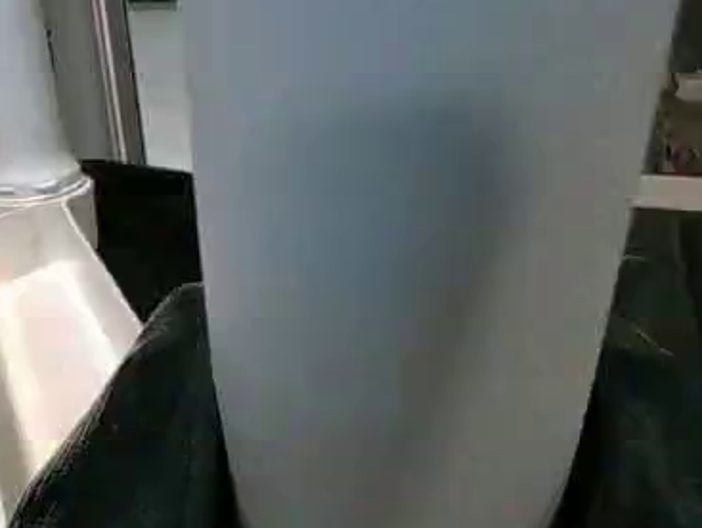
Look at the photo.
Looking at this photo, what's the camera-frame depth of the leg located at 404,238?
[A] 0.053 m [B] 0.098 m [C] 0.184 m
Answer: A
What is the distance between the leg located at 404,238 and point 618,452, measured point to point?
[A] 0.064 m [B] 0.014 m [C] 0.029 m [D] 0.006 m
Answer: C
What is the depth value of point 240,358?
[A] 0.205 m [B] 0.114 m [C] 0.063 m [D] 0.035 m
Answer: C
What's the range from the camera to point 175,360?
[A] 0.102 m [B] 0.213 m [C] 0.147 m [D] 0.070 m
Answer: D
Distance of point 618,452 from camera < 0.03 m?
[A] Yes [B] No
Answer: B
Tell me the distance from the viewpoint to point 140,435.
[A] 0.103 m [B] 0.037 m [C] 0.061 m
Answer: C
